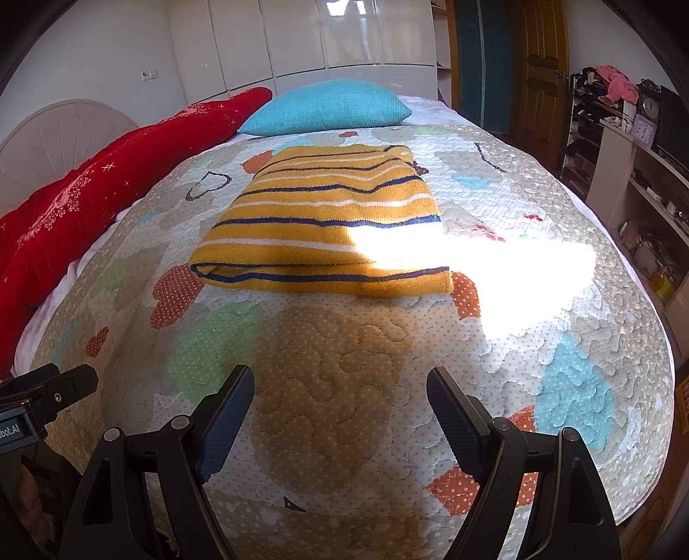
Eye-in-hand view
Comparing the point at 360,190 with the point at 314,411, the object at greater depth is the point at 360,190.
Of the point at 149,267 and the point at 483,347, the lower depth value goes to the point at 483,347.
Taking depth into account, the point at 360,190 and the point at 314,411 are 0.173 m apart.
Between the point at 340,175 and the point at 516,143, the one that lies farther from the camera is the point at 516,143.
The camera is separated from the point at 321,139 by 0.507 m.
